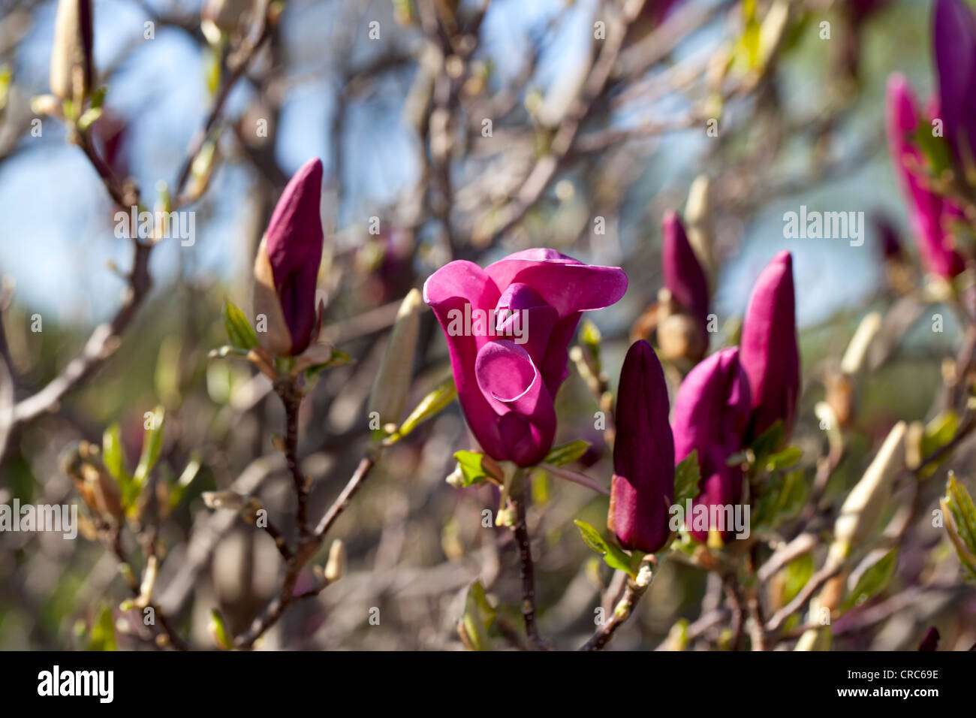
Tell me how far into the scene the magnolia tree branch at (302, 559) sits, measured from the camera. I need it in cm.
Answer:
51.7
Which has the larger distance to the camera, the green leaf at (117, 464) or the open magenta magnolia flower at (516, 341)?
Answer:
green leaf
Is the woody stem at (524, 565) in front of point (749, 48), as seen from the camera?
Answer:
Yes.
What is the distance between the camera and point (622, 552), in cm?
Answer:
46.8
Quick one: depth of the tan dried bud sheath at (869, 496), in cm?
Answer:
52.8
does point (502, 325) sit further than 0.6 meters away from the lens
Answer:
No.
